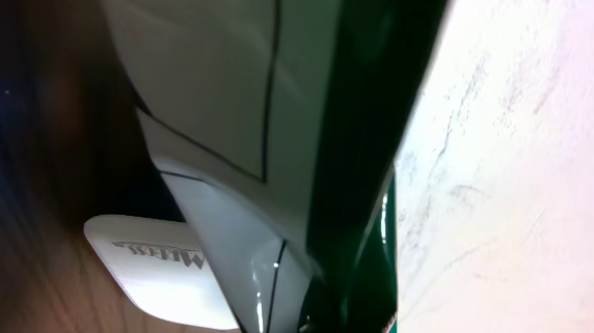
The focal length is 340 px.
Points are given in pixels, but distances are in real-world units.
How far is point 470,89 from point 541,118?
0.047 m

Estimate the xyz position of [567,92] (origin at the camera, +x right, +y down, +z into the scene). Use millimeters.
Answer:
(151, -41, 181)

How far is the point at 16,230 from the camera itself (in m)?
0.105

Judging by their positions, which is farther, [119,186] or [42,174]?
[119,186]

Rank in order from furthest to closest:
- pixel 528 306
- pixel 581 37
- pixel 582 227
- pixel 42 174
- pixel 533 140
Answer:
1. pixel 528 306
2. pixel 582 227
3. pixel 533 140
4. pixel 581 37
5. pixel 42 174

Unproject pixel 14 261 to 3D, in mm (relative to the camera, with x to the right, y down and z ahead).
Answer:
(-88, 30, 108)

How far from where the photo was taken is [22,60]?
0.094 metres

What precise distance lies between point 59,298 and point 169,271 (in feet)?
0.147

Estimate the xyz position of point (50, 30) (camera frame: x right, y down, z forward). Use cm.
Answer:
(-7.2, -4.0, 9.9)

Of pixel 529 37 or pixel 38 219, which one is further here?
pixel 529 37

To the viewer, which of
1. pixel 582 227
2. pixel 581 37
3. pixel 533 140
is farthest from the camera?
pixel 582 227

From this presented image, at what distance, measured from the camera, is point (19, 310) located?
0.372ft

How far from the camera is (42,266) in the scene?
11.7 cm

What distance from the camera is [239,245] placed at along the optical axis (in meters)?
0.094

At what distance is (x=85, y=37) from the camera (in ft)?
0.359

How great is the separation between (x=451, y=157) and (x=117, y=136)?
191mm

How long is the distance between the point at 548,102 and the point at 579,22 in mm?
43

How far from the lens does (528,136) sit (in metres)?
0.199

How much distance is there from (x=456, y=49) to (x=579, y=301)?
233 mm

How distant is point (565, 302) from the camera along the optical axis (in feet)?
0.862

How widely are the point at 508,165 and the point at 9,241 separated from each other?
0.250 m

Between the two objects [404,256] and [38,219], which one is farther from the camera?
[404,256]

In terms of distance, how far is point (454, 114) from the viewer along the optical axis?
198 millimetres
